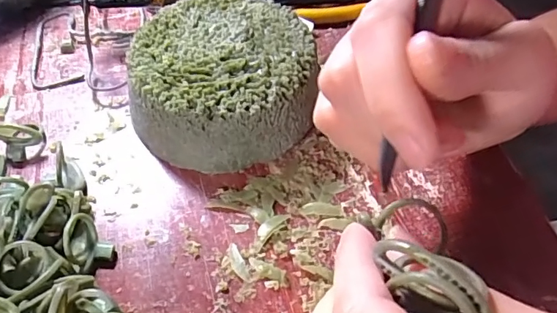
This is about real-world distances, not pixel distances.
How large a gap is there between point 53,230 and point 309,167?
13.4 centimetres

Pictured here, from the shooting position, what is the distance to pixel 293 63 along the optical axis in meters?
0.241

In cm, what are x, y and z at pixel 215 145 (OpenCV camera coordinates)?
(-3.2, -0.5, 23.7)

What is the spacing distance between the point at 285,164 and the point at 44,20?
21.4 cm

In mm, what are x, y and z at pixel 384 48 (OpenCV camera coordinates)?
(30, -31, 139)

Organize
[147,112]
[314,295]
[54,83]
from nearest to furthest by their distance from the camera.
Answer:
[314,295]
[147,112]
[54,83]

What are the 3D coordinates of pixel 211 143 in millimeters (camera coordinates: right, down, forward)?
(-35, -7, 236)

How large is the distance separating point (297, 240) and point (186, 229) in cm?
5.4

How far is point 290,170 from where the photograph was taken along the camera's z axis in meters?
0.253

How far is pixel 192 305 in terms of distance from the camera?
209 millimetres

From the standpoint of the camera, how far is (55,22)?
322mm

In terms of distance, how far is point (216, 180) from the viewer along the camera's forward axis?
0.816 ft

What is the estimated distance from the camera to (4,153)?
25.1 centimetres

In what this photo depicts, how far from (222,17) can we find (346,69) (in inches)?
5.21

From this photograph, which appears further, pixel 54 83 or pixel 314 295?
pixel 54 83

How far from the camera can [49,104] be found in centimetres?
27.7

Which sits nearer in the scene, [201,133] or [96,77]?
[201,133]

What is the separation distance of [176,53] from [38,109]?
104 mm

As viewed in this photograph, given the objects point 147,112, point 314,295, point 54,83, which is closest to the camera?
point 314,295

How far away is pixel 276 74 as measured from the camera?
236 millimetres

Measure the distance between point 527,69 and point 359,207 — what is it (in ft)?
0.355

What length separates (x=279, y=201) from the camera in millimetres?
241
